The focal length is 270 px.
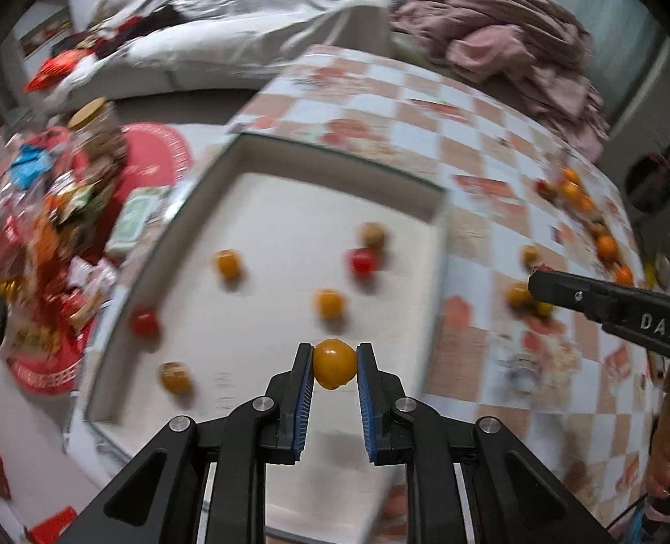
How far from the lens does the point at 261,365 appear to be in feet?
0.58

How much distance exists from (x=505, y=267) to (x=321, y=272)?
0.18 meters

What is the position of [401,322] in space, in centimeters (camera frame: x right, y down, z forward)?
(5.1, 3.8, 20.3)

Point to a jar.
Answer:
[94,127]

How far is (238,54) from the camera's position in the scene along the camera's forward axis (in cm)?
79.8

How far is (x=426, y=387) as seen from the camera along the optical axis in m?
0.19

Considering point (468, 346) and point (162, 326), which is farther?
point (468, 346)

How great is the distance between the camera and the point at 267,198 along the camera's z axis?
24.2 cm

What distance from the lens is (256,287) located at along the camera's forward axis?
0.664 feet

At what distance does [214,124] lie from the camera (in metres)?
1.08

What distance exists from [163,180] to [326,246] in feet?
1.59

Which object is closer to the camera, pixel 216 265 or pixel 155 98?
pixel 216 265

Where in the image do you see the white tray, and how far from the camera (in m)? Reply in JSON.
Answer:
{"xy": [438, 252], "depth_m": 0.204}

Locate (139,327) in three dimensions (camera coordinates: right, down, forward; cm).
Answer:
(-14.4, 4.0, 16.2)

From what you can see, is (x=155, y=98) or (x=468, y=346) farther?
(x=155, y=98)

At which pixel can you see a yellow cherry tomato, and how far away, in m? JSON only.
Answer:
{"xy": [334, 363], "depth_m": 0.106}

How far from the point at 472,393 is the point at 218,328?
20.4cm

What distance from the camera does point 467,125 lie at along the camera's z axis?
1.138ft

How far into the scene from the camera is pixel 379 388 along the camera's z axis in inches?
3.24

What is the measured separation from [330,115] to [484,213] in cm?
22.3
